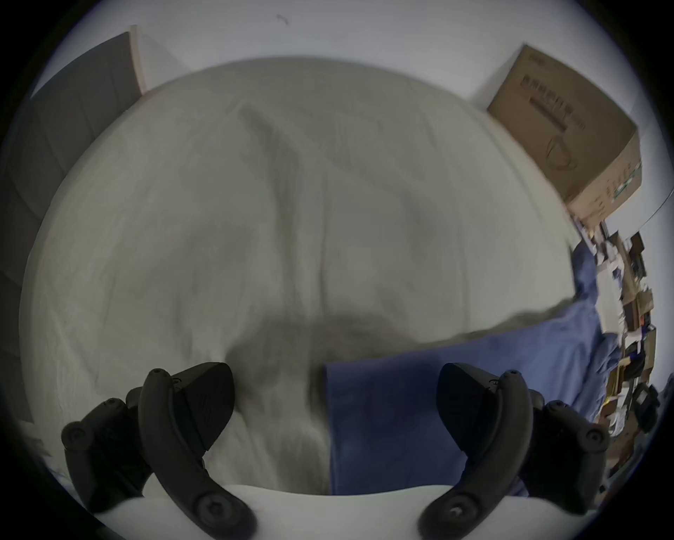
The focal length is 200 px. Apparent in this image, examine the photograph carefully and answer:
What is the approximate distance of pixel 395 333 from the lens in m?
0.092

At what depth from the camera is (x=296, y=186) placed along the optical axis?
0.121 meters

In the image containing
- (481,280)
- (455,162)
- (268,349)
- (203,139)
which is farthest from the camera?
(455,162)

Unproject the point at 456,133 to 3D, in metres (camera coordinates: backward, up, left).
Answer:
(-0.208, 0.197, -0.171)

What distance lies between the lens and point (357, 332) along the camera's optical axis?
9.1 centimetres

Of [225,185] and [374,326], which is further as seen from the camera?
[225,185]

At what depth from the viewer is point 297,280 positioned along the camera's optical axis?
0.097 m

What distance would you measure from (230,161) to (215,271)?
3.64 inches

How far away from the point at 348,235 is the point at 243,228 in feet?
0.198

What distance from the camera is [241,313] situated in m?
0.087

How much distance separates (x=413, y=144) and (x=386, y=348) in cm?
18.8

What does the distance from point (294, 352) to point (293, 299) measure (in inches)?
0.98

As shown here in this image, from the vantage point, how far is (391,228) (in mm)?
117

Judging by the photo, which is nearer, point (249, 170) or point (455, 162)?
point (249, 170)

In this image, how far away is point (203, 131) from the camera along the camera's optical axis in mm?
142

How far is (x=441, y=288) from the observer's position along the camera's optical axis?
0.106 metres

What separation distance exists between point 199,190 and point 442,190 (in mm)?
187

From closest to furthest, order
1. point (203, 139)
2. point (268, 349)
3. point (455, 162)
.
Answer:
point (268, 349), point (203, 139), point (455, 162)

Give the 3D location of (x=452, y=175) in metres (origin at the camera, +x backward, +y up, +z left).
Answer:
(-0.154, 0.090, -0.108)

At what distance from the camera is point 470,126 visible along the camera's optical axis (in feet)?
0.809

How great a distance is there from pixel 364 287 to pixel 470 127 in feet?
1.234

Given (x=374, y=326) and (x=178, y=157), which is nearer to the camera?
(x=374, y=326)

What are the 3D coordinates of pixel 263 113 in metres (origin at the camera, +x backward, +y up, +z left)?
(-0.160, 0.169, 0.079)
